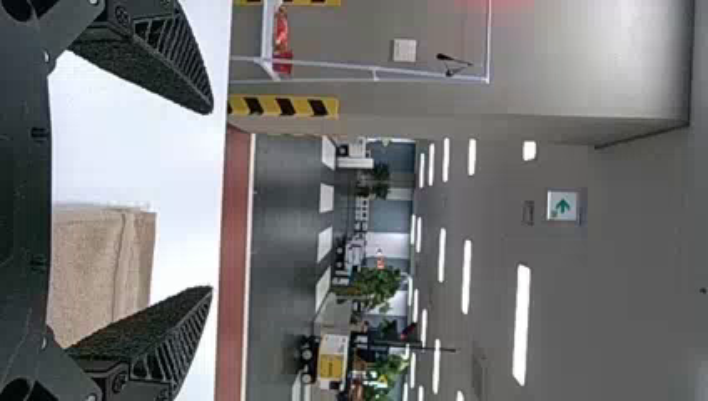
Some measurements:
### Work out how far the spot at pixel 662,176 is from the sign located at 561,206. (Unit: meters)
0.82 m.

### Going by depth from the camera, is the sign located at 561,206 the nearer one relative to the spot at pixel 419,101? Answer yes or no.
No.

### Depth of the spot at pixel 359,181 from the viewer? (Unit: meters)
10.98 m.

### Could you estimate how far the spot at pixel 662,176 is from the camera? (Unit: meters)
2.08 m.

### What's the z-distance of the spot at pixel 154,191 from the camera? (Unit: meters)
0.39 m.

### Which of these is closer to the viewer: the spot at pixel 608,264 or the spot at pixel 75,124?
The spot at pixel 75,124.

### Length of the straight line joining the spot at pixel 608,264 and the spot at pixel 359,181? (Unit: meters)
8.67 m.

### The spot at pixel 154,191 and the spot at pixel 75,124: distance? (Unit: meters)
0.12 m.

